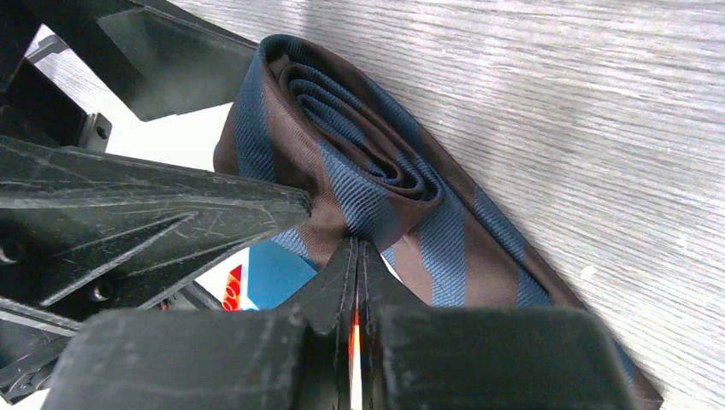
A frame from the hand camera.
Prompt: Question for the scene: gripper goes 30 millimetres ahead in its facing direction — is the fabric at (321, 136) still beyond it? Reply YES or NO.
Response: NO

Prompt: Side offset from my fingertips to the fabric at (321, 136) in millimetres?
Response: Left: 12 millimetres

